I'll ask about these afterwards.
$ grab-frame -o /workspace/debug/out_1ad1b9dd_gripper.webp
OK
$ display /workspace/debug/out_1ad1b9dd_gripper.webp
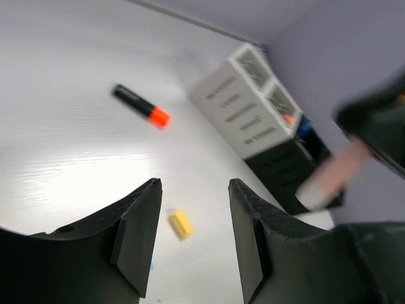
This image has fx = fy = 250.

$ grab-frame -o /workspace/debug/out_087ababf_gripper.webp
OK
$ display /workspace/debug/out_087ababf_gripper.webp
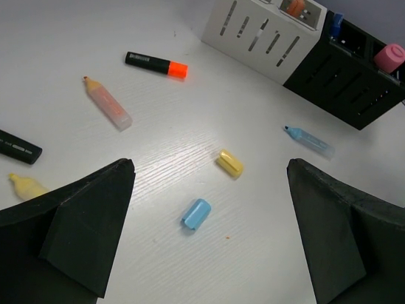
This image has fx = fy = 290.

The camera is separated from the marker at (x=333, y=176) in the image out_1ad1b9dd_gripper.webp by 0.17 m.
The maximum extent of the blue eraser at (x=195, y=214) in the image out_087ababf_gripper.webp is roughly 0.04 m.
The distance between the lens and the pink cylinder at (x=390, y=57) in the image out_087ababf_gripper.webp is 0.50 m.
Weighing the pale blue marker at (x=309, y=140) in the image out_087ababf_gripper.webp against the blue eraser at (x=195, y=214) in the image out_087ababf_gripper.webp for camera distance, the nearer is the blue eraser.
